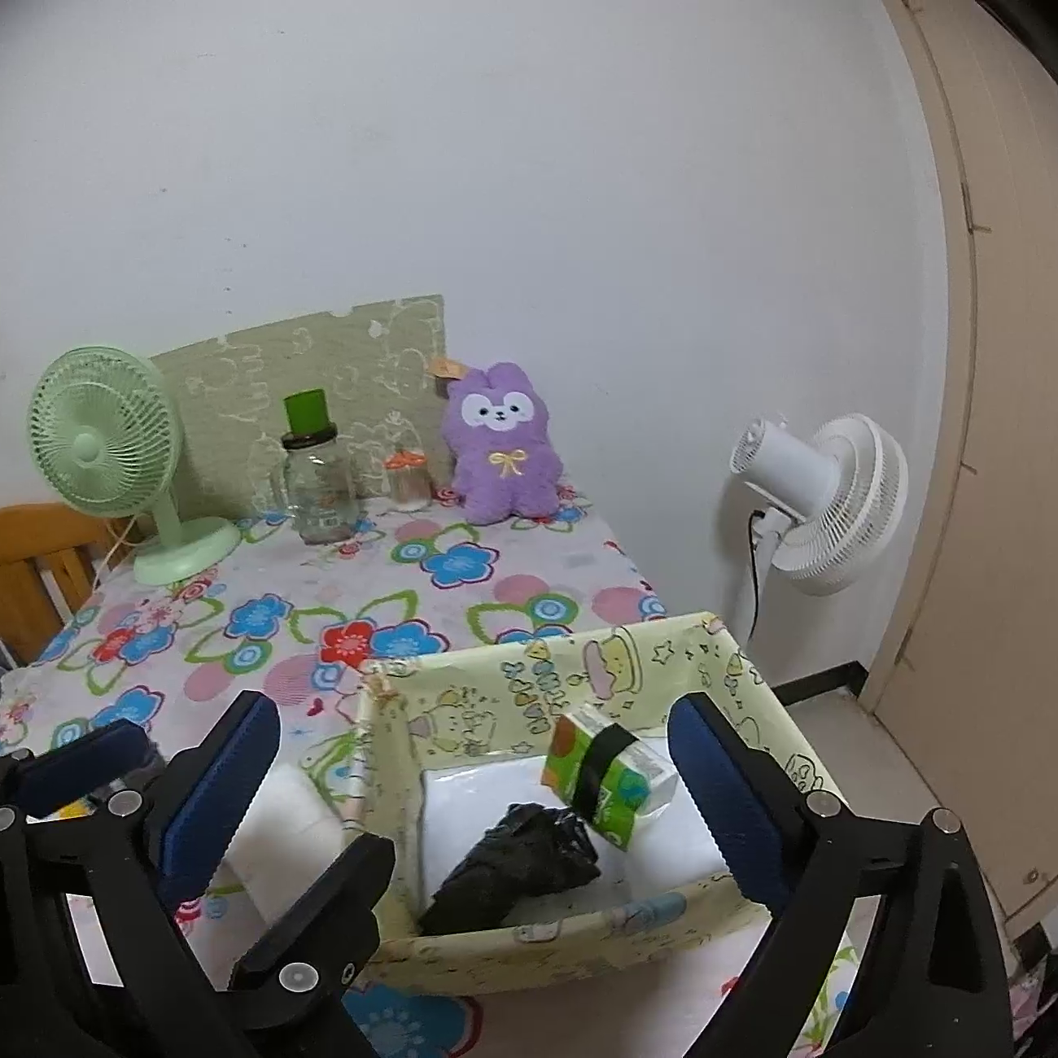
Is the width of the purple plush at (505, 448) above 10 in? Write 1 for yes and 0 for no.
0
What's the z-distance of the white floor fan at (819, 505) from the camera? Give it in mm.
600 mm
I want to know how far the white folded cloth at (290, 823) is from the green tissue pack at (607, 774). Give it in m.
0.177 m
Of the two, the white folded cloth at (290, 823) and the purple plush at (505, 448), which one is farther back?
the purple plush
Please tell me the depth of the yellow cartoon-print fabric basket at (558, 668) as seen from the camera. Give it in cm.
26.4 cm
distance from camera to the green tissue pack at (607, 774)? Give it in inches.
9.1 in
